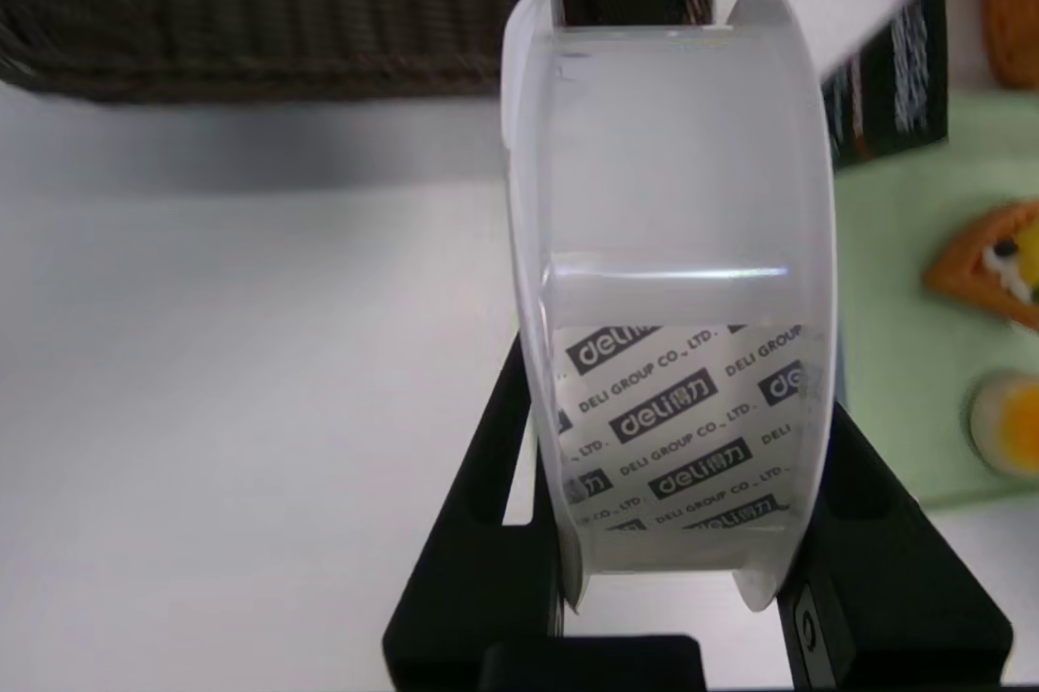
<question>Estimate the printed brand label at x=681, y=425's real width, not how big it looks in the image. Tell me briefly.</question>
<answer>It measures about 3.1 cm.</answer>
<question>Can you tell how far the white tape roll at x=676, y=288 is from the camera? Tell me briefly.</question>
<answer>Estimated at 7.7 cm.</answer>
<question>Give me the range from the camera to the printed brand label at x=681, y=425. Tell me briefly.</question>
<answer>About 8.0 cm.</answer>
